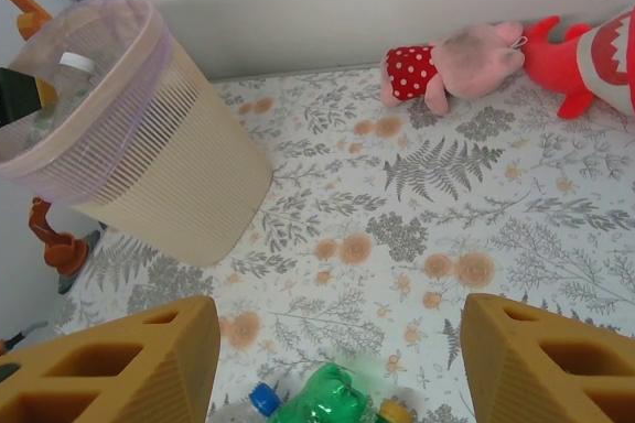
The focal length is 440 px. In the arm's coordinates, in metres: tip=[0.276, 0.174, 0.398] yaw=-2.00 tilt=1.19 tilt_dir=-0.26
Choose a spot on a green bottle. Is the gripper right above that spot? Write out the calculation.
Green bottle: at (331, 401)
Going straight down, the gripper lands: below the image
Error right in the image ≈ -0.150 m
Error up in the image ≈ 0.050 m
Image right, in the arm's axes = (cos(yaw), sin(yaw)) = (cos(-2.00), sin(-2.00)) = (-0.416, -0.909)
Image up, in the arm's axes = (-sin(yaw), cos(yaw)) = (0.909, -0.416)
Move = error right × image right + error up × image up = -0.150 × (-0.416, -0.909) + 0.050 × (0.909, -0.416) = (0.108, 0.116) m
Target = tip + move = (0.276, 0.174) + (0.108, 0.116) = (0.384, 0.290) m
Distance to move = √(0.108² + 0.116²) = 0.158 m
Lined up (within 0.02 m)? 0.158 ≥ 0.02, so no
